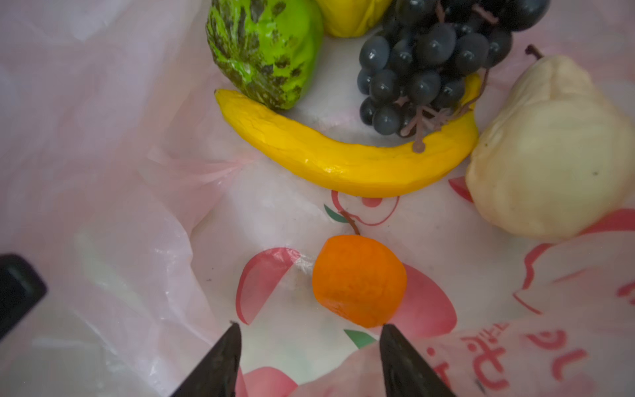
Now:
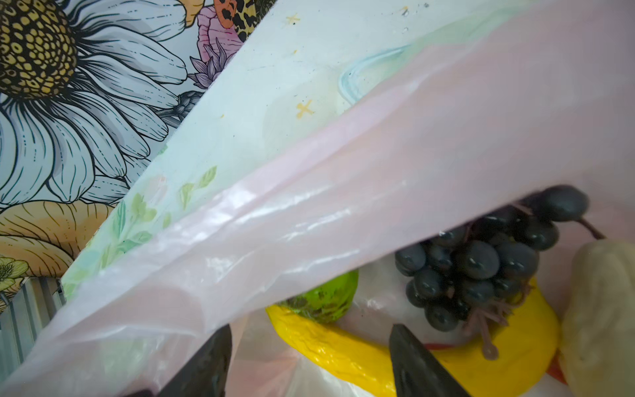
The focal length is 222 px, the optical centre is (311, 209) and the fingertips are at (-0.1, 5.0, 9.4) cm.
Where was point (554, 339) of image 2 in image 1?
[469, 146]
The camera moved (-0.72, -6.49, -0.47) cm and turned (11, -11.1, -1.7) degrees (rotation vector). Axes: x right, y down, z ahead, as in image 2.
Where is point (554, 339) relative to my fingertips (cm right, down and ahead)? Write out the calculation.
Match in image 1: (469, 146)
Lens distortion: small, but non-square pixels can throw off triangulation
Depth by eye: about 12.0 cm
Right of the camera: about 13.2 cm
Down from the camera: about 6.5 cm
From the fingertips = (right, down, depth) - fingertips = (13.2, 6.5, 12.0) - (-0.1, 5.0, 9.4) = (13.3, 1.5, 2.6) cm
Between the fingers? no
